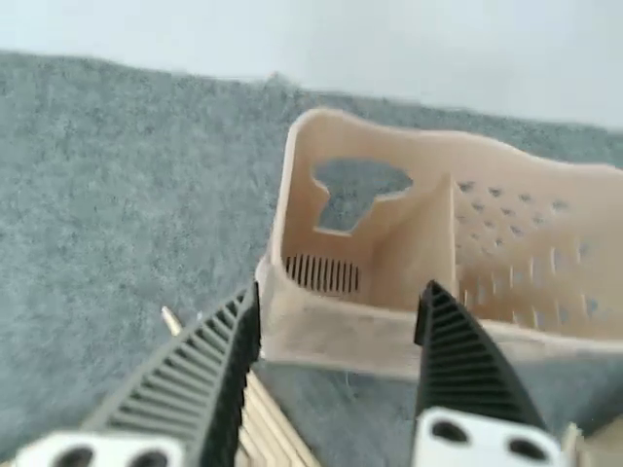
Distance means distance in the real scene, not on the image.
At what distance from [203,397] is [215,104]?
28.8cm

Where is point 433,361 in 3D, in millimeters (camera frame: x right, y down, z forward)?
(27, 28, 98)

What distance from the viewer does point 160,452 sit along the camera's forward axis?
72 millimetres

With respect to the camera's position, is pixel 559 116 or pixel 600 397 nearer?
pixel 600 397

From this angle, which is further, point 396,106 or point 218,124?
point 396,106

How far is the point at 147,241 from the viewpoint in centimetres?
29.2

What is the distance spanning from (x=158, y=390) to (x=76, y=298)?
21.5cm

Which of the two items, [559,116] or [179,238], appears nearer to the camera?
[179,238]

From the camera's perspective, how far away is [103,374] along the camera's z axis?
0.26 m

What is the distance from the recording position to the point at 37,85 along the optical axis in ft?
1.05

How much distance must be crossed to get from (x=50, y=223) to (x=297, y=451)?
8.30 inches

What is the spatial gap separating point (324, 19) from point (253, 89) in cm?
7.5

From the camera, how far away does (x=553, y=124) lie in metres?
0.41

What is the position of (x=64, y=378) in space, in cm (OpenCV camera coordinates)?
(-14.2, 8.3, 25.4)

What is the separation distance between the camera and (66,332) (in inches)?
10.37

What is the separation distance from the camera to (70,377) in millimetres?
255

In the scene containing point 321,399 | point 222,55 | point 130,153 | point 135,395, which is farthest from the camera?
point 222,55

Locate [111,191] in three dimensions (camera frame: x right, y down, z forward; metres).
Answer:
(-0.135, -0.030, 0.299)

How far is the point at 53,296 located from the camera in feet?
0.88

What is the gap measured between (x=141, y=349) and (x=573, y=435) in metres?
0.29

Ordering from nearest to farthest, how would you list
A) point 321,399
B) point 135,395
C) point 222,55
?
1. point 135,395
2. point 321,399
3. point 222,55

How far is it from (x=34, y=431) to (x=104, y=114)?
0.21 m

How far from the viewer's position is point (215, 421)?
0.273ft
